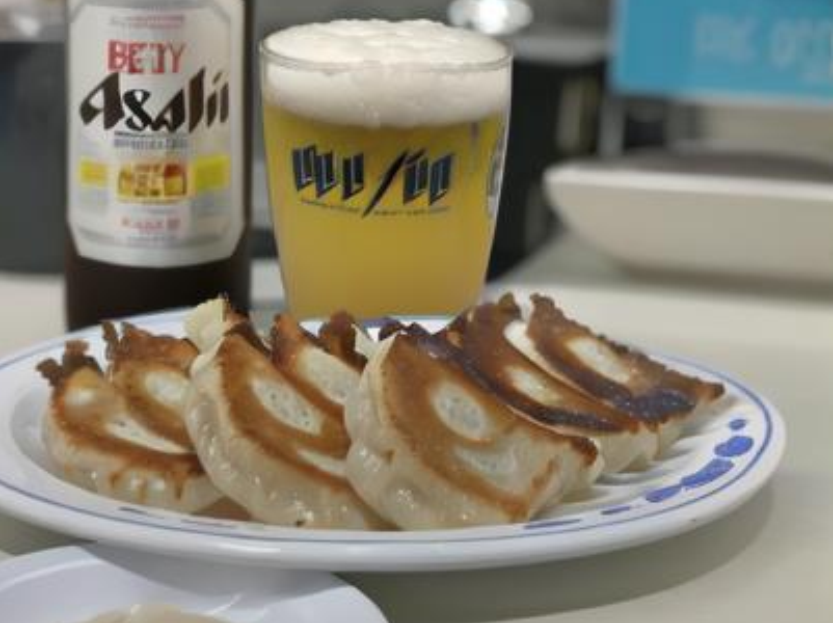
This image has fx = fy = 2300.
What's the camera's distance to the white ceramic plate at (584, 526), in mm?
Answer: 625 millimeters
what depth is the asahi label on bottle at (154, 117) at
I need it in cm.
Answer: 77.7 centimeters
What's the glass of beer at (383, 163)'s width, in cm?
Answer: 7.9 centimeters
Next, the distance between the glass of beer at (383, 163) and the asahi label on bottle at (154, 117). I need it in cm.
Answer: 8.0 centimeters
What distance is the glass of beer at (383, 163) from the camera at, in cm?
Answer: 76.4 centimeters
